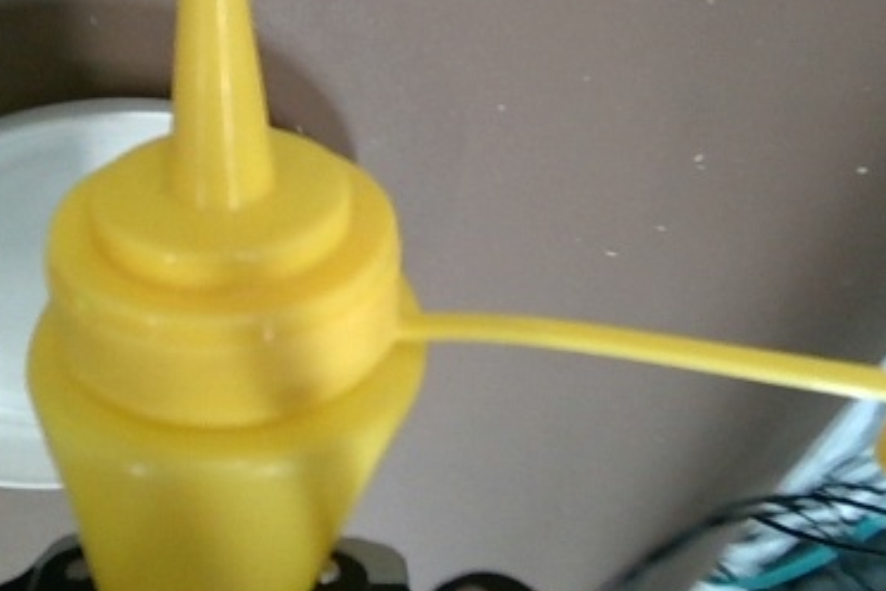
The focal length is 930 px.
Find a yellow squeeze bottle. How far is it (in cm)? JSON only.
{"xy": [227, 377], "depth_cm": 9.0}
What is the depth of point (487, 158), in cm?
35.1
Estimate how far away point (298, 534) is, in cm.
9.9
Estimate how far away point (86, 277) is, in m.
0.09
